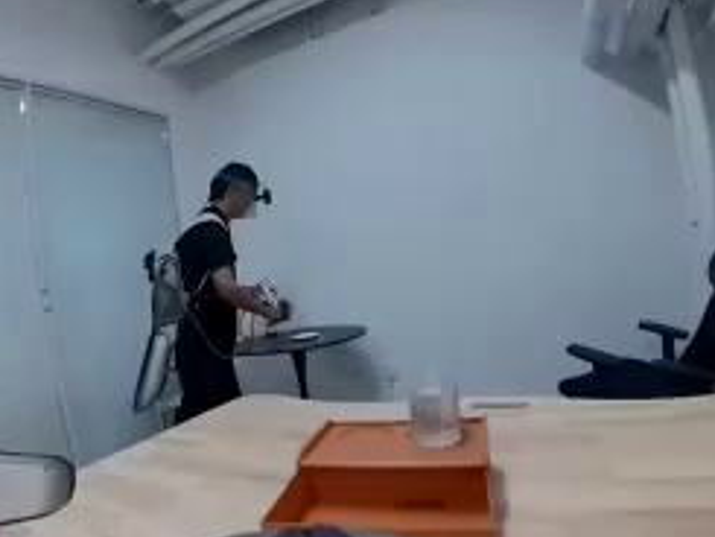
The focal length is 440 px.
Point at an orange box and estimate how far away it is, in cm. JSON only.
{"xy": [363, 477], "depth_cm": 53.2}
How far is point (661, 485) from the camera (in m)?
0.444
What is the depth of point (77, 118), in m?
2.398
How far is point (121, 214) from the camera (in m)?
2.665
